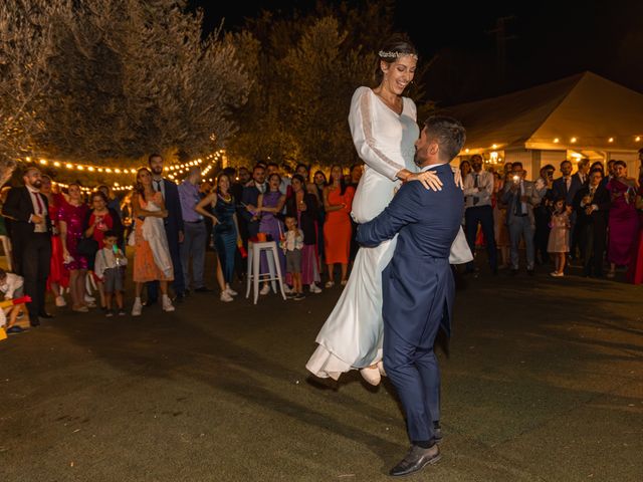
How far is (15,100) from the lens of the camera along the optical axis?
9.52 m

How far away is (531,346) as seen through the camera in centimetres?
598

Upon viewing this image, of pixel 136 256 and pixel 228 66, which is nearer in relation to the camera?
pixel 136 256

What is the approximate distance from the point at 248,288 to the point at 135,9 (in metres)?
6.81

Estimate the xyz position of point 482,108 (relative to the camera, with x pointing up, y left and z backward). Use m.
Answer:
(5.35, -6.53, -24.02)

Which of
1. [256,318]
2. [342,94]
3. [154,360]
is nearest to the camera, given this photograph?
[154,360]

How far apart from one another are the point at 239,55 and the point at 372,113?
20.9 m

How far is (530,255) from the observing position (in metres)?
10.9

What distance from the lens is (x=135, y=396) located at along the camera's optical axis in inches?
195

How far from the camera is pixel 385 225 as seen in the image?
11.3 ft

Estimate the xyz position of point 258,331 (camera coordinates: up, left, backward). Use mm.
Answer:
(-1084, 749, -7078)

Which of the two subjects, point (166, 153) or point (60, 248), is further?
point (166, 153)

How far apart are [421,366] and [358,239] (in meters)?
0.88

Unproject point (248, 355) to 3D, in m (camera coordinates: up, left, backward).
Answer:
(-1.17, 0.74, -6.04)

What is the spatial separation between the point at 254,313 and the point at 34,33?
779cm

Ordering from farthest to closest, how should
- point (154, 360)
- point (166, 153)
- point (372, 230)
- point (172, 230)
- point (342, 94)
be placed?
point (342, 94)
point (166, 153)
point (172, 230)
point (154, 360)
point (372, 230)

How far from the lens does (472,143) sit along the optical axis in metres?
20.3

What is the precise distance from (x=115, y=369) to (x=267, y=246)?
3.70 m

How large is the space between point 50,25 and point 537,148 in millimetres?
13045

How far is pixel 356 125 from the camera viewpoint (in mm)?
3979

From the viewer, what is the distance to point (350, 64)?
2170cm

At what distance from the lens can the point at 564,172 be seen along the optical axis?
11.6 meters

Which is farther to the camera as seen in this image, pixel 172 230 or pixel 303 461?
pixel 172 230
